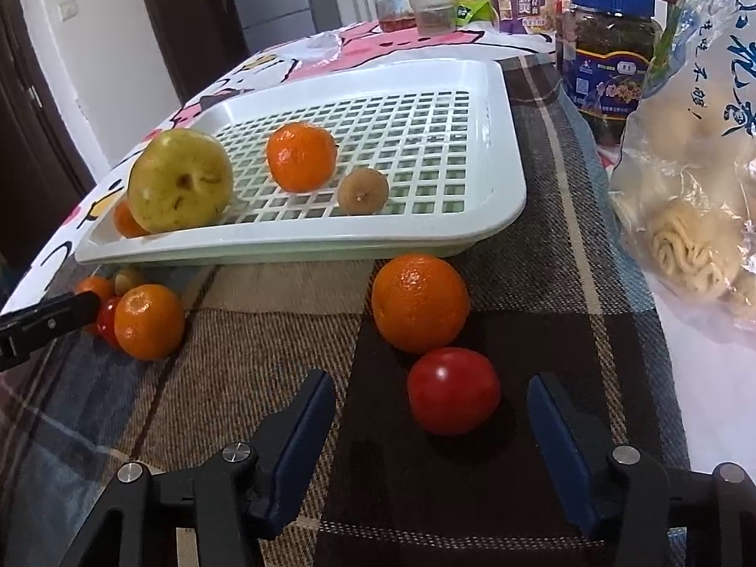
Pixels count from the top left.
Discarding the one that sits higher in the picture, which of the orange located at (418, 293) or the red tomato located at (453, 386) is kept?
Options: the orange | the red tomato
the red tomato
Would `dist(the small brown fruit located at (362, 194)) < dist(the red tomato located at (453, 386))` evaluate to true, with dist measured from the camera?
Options: no | yes
no
If the gripper traveled in a straight line from the camera to each object, which trip would be longer, the red tomato located at (453, 386) or the small brown fruit located at (362, 194)?
Options: the small brown fruit | the red tomato
the small brown fruit
